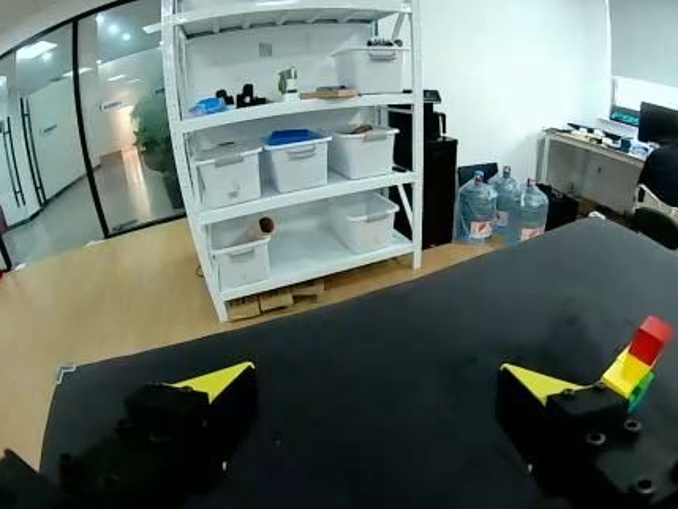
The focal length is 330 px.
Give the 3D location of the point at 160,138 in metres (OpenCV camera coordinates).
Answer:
(-1.541, -0.961, 2.415)

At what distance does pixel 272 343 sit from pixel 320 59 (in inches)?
67.05

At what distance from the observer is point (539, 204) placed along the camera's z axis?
172.6 cm

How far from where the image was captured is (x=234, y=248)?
1.451 metres

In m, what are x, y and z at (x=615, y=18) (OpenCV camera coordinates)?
(2.505, -2.241, 1.667)

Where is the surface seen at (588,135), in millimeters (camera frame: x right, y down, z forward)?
(1946, -950, 1957)

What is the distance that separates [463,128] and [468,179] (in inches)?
14.36

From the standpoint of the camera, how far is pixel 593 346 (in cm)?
32.3

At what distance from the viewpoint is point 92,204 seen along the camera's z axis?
7.963 feet

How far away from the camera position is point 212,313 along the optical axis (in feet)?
5.416

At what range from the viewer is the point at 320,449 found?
0.271 m

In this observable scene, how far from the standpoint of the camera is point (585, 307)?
39.1 cm

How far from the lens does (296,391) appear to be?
1.109ft

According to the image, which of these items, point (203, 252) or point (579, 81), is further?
point (579, 81)

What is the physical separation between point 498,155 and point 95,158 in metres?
3.418

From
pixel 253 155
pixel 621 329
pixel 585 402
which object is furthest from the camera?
pixel 253 155

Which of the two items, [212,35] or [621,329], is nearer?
[621,329]

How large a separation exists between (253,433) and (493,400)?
246 mm

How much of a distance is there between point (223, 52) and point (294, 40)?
0.391 m

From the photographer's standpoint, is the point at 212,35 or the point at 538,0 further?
the point at 538,0

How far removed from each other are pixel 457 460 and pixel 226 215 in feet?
4.340

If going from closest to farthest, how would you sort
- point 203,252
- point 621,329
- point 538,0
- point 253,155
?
point 621,329, point 253,155, point 203,252, point 538,0

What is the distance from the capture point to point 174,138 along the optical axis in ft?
3.820
